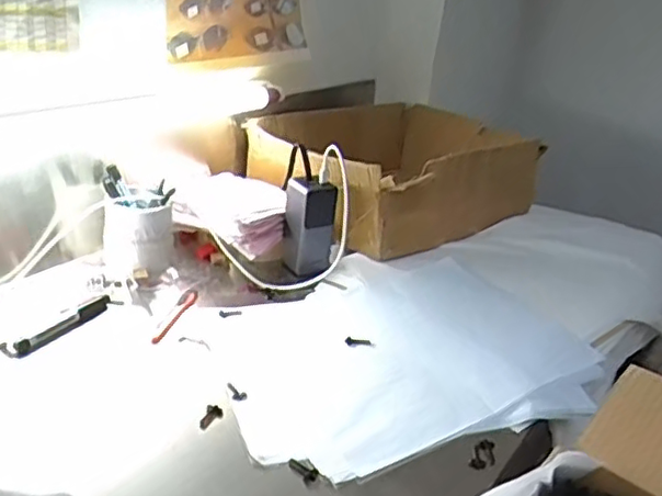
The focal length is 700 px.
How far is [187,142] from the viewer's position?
115.0 cm

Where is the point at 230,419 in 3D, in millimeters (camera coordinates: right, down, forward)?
(-94, 161, 657)

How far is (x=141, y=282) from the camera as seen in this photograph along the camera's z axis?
0.89 meters

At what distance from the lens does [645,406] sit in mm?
746

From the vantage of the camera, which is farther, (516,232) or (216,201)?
(516,232)

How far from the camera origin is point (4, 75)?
75.7 centimetres

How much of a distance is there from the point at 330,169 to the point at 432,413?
36.9 cm

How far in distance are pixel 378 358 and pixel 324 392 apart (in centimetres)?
9.2

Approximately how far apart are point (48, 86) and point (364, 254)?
46.7cm

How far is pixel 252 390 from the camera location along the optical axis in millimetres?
708

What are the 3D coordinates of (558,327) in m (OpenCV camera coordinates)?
(0.280, 0.098, 0.859)

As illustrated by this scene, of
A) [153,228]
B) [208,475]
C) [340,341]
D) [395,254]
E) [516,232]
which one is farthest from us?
[516,232]

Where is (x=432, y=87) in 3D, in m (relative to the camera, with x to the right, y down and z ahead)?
(0.203, -0.322, 1.401)

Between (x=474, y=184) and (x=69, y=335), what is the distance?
0.64 meters

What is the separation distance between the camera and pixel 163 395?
69.3 centimetres

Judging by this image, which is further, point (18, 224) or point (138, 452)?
point (18, 224)

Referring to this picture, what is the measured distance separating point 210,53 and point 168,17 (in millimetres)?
93

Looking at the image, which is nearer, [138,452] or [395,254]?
[138,452]

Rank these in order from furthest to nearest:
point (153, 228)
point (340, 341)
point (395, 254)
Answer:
point (395, 254) > point (153, 228) > point (340, 341)

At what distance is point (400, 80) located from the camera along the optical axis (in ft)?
4.76

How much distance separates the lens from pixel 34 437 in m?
0.62

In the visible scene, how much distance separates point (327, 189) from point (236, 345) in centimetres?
26.1

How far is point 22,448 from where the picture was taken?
23.76 inches
